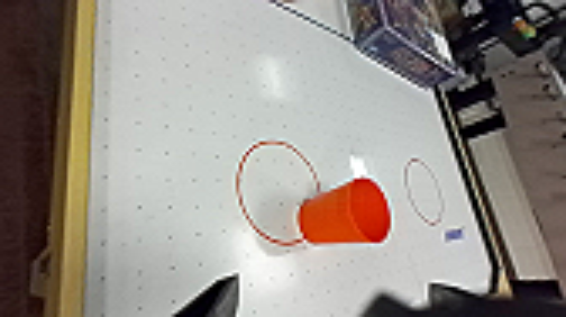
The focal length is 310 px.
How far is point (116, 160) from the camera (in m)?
0.27
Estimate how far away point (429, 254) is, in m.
0.54
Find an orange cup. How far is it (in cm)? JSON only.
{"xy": [345, 217], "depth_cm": 31.0}
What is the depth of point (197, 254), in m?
0.28
